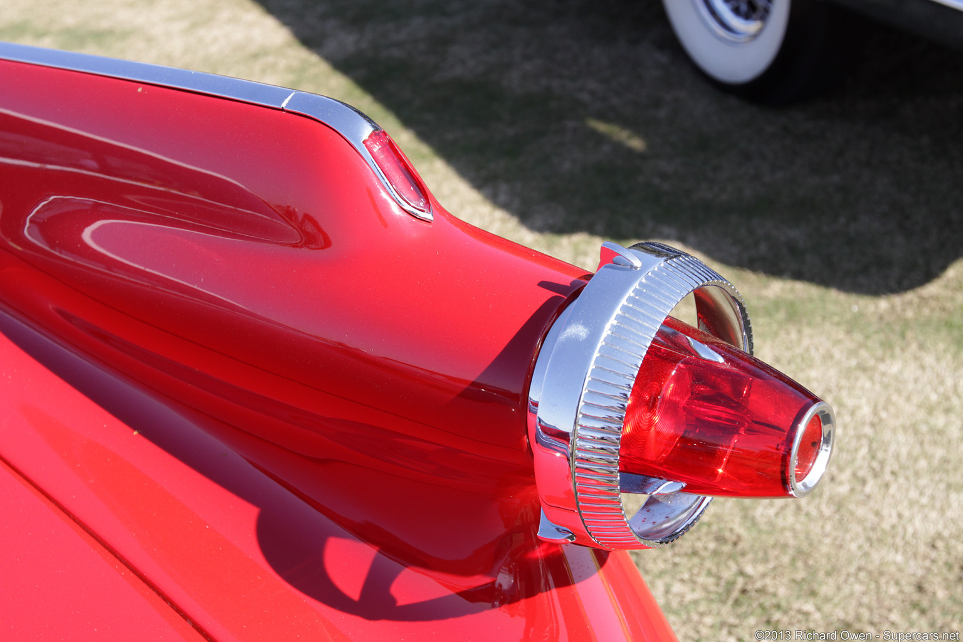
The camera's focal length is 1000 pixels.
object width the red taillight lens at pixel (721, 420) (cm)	8
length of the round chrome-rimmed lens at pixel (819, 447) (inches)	2
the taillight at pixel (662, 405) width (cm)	15
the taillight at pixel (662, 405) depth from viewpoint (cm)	52
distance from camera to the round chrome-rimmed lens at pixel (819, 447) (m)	0.53
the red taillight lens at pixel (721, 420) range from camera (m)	0.51
